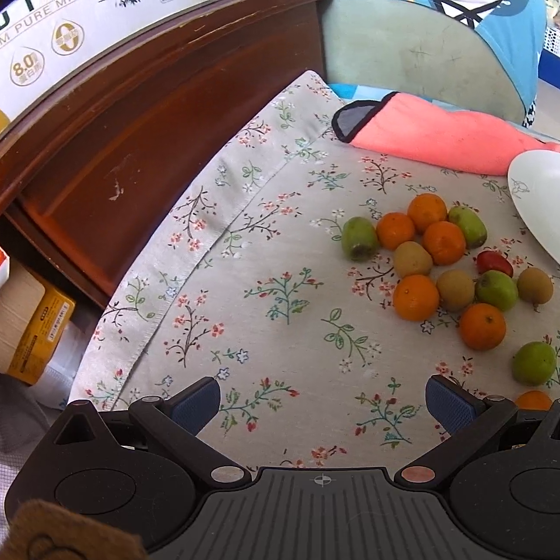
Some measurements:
Could you tell me the width of the orange at (x=416, y=296)? -> Just about 1.2 inches.
